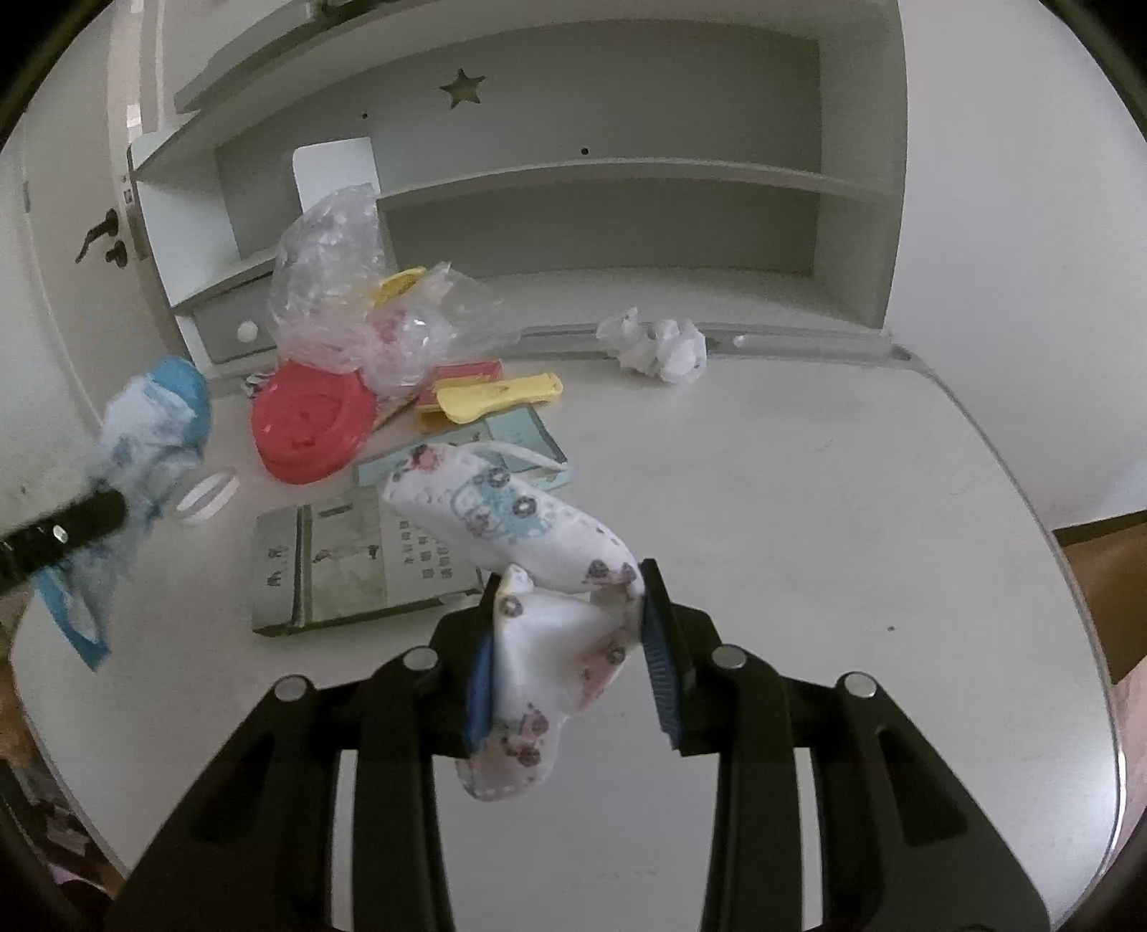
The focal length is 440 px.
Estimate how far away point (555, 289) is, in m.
0.392
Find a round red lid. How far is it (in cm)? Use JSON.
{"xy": [311, 424], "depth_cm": 20.9}
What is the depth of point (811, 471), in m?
0.190
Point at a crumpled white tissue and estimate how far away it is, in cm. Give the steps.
Pixel: (657, 344)
Edge pixels: (644, 375), (657, 320)
Span in pixels = √((657 − 644)² + (375 − 320)²) = 57 px
Real span ≈ 3.3 cm
Depth = focal length × real span ÷ span in pixels = 440 × 3.3 ÷ 57 = 25.5 cm
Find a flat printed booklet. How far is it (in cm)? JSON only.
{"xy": [344, 566], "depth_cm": 15.6}
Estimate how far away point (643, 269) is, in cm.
42.1
